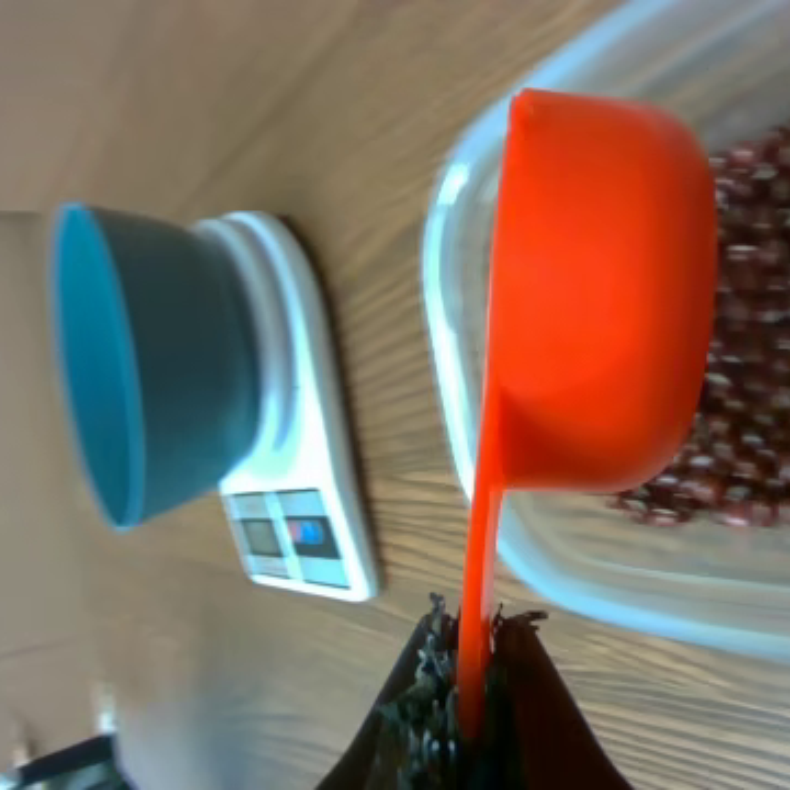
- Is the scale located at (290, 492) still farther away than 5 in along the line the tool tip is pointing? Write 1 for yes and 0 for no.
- 1
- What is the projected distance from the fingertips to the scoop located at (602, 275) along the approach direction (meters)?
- About 0.018 m, forward only.
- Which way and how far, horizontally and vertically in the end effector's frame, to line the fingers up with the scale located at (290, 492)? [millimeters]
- The in-plane displacement from the gripper axis to the scale located at (290, 492) amounts to 113 mm to the left and 142 mm down.
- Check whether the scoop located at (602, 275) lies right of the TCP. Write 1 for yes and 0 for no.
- 1
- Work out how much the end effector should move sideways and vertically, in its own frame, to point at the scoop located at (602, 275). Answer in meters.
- Move 0.014 m to the right and 0.046 m up.
